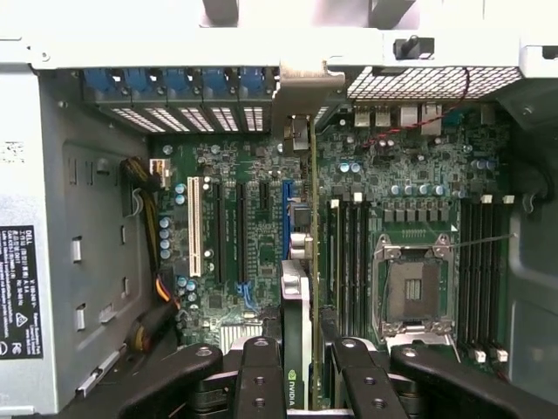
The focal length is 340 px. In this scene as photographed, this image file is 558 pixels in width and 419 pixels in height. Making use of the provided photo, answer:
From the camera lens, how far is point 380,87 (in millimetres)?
239

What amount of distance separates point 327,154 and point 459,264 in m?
0.16

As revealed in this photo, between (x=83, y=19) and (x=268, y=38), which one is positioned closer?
(x=268, y=38)

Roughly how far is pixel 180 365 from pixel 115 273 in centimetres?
16.6

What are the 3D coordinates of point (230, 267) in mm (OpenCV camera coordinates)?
(-43, 48, 308)

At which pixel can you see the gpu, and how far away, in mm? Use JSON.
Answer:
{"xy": [296, 350], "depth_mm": 130}

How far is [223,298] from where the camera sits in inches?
12.20

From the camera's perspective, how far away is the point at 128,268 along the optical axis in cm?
25.7

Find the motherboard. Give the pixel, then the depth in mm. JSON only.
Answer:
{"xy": [254, 236], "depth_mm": 308}

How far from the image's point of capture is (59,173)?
171 mm

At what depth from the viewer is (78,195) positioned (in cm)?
18.9

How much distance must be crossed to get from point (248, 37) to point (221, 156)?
0.515ft

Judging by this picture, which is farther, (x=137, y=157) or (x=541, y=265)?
(x=541, y=265)

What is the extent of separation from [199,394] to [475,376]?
73 millimetres

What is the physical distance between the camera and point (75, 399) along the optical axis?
17.8 cm

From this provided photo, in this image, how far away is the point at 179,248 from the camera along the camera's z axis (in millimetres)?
304

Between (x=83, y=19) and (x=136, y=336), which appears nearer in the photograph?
(x=136, y=336)

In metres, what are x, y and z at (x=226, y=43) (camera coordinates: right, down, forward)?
(-0.023, -0.076, 0.152)

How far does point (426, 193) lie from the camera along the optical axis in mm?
304
